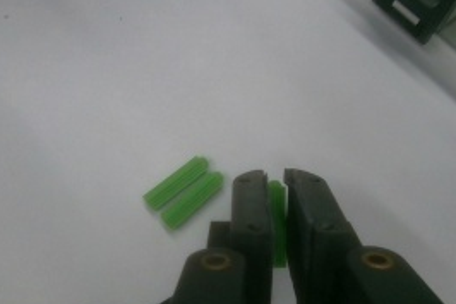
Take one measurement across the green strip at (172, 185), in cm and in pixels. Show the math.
Physical span ≈ 2.5 cm
Edge pixels: (148, 205), (204, 160)
Apparent span = sqrt((204 - 148)^2 + (205 - 160)^2) = 72 px
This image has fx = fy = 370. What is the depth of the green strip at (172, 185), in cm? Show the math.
Distance from the camera = focal length * physical span / apparent span = 370 * 2.5 / 72 = 12.8 cm
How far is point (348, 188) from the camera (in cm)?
13.0
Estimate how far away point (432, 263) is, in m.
0.12
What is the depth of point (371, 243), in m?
0.12
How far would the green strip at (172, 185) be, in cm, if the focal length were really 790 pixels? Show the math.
Distance from the camera = focal length * physical span / apparent span = 790 * 2.5 / 72 = 27.4 cm
